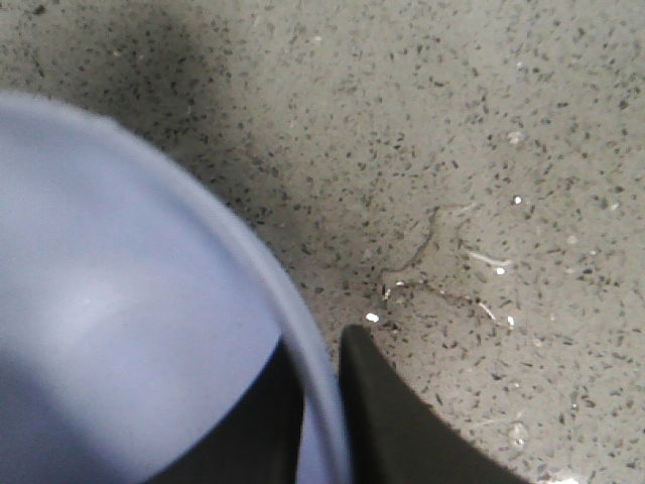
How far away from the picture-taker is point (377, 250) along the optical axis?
6.62 inches

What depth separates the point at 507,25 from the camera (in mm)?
176

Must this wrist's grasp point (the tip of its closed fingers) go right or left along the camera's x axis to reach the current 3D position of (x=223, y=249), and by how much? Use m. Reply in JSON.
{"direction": "left", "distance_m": 0.034}

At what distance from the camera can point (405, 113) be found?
0.572ft

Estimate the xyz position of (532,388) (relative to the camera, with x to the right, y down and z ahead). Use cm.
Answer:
(6.6, 5.0, 16.0)

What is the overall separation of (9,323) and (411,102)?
6.11 inches

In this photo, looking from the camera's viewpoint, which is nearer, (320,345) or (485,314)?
(320,345)

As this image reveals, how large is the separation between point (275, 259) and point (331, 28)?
0.087 meters

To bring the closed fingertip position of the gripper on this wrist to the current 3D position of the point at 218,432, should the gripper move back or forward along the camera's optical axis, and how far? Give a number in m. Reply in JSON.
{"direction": "back", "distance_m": 0.043}

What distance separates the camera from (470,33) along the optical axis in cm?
17.7

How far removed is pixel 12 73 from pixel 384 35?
0.458 ft

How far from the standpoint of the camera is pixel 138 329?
0.549 ft

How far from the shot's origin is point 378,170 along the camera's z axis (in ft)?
0.564

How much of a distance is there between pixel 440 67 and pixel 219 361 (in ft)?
0.417

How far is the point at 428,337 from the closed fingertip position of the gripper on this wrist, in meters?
0.057

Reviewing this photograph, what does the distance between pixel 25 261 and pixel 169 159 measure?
57 mm

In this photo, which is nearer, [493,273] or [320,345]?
[320,345]

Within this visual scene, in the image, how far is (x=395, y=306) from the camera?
0.543 feet

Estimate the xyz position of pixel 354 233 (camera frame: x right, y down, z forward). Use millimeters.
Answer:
(10, 1, 169)

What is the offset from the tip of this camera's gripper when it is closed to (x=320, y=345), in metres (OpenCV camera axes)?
(-0.002, -0.004, 0.003)

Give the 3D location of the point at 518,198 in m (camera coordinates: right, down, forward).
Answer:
(0.065, -0.011, 0.168)

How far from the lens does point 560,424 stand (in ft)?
0.517

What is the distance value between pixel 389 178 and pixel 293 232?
1.50 inches

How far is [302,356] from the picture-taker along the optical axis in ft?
0.364
